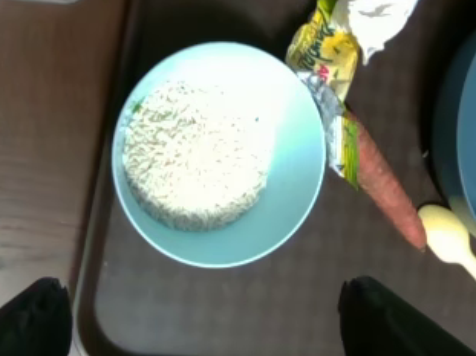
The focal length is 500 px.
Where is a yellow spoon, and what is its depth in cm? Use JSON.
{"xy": [447, 233], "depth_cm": 35.1}
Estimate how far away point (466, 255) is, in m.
0.36
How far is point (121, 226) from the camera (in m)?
0.29
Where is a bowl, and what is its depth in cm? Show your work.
Location: (222, 248)
Opposite edges: (218, 43), (218, 266)
Apparent size = 266 - 43 = 223 px
Real size ≈ 11.9 cm
Depth = focal length * real size / apparent size = 500 * 11.9 / 223 = 26.7 cm
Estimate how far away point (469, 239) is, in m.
0.36
